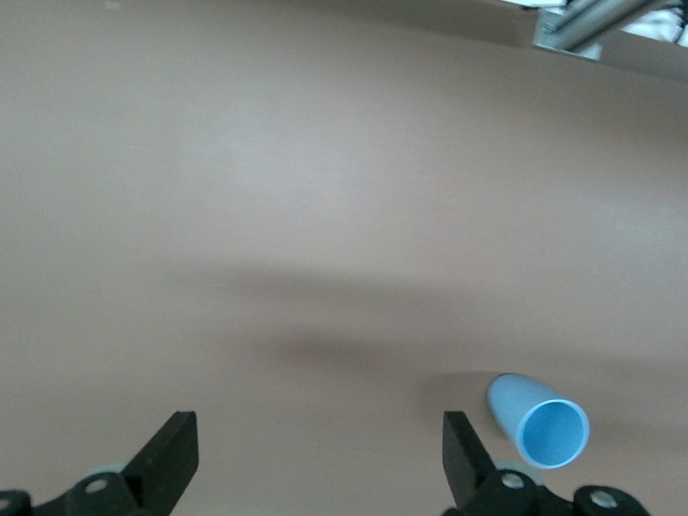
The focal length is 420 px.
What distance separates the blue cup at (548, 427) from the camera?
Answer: 0.489 m, roughly.
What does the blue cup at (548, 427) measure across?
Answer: Approximately 0.076 m.
